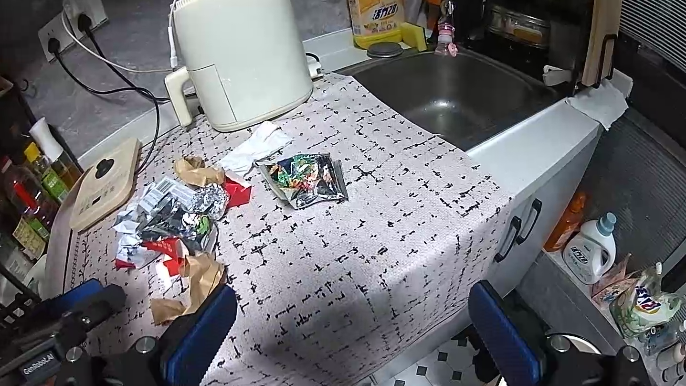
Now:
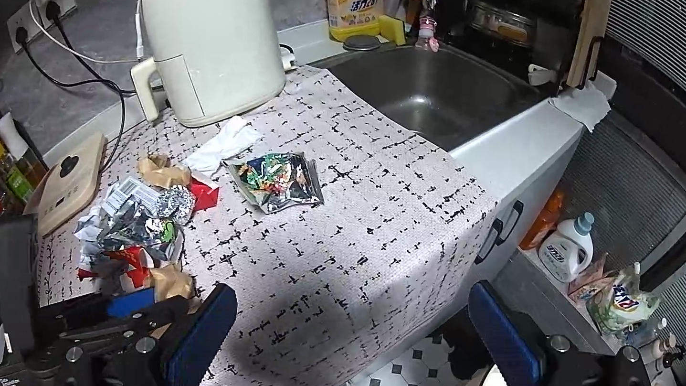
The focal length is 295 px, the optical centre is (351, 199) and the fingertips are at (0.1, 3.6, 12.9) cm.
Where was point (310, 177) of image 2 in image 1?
[336, 176]
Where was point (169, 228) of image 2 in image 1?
[204, 221]
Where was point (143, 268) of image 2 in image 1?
[178, 258]
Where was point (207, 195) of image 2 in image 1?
[240, 192]
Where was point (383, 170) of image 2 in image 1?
[403, 169]
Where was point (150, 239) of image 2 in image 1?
[186, 231]
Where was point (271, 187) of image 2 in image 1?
[300, 185]
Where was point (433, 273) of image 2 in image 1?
[450, 265]
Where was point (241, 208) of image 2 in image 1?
[272, 204]
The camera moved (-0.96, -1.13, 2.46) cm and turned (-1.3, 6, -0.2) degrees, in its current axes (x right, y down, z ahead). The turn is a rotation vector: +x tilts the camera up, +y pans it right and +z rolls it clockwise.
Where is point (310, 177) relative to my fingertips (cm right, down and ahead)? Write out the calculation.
In image 1: (336, 176)
Lens distortion: small
Without the rotation = (336, 176) rotated by (1.3, -6, 0.2) degrees = (305, 169)
Parallax in y = 169 - 177 = -8 px, too small to triangulate
Depth: about 30.9 cm
Right of the camera = (x - centre x) * depth / focal length = (310 - 351) * 30.9 / 295 = -4.3 cm
Down from the camera = (y - centre y) * depth / focal length = (177 - 199) * 30.9 / 295 = -2.3 cm
Offset = (right, down, depth) - fingertips = (-4.3, -2.3, 30.9) - (0.1, 3.6, 12.9) = (-4.4, -5.9, 18.0) cm
Between the fingers? no
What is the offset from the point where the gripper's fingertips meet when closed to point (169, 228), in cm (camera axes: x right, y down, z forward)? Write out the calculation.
In image 1: (204, 221)
Lens distortion: too large to triangulate
Depth: about 26.3 cm
Right of the camera: about -18.9 cm
Down from the camera: about 3.0 cm
Offset = (right, down, depth) - fingertips = (-18.9, 3.0, 26.3) - (0.1, 3.6, 12.9) = (-19.0, -0.6, 13.4) cm
Between the fingers? no
